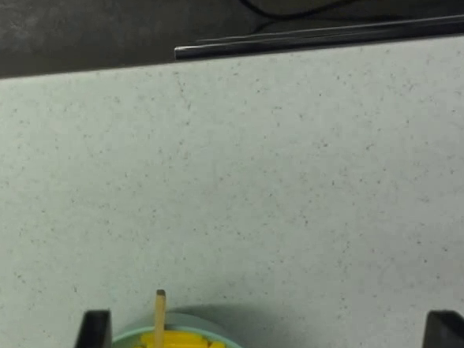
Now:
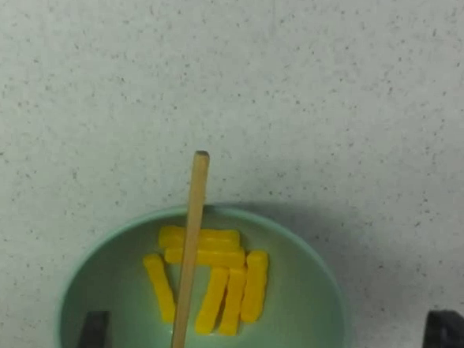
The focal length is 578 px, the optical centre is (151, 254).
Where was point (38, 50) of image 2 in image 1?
[44, 204]
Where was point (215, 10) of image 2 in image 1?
[172, 173]
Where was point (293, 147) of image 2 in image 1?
[238, 264]
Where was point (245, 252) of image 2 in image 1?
[207, 344]
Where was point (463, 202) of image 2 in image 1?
[372, 299]
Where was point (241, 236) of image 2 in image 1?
[203, 332]
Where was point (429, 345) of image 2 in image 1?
on the gripper
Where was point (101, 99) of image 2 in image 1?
[92, 236]
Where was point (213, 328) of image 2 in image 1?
out of view
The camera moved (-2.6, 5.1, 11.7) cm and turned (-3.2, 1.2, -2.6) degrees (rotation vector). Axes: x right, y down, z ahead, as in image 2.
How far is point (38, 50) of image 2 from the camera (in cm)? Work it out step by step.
Same point in image 1: (44, 204)
Lens distortion: small
Without the rotation = (44, 204) rotated by (3.2, -1.2, 2.6) degrees = (34, 166)
Disparity in y = 166 - 50 = 116 px
Pixels from centre = 166 - 254 = -88 px
Depth = (focal length × move down - pixels from centre × move ahead) / disparity = (578 × 5.1 - (-88) × 11.7) / 116 = (2947.8 - (-1029.6)) / 116 = 3977.4 / 116 = 34.3 cm
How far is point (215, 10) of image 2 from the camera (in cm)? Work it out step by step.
Same point in image 1: (172, 173)
Lens distortion: small
Without the rotation = (172, 173) rotated by (3.2, -1.2, 2.6) degrees = (164, 141)
Disparity in y = 141 - 10 = 131 px
Pixels from centre = 141 - 254 = -113 px
Depth = (focal length × move down - pixels from centre × move ahead) / disparity = (578 × 5.1 - (-113) × 11.7) / 131 = (2947.8 - (-1322.1)) / 131 = 4269.9 / 131 = 32.6 cm
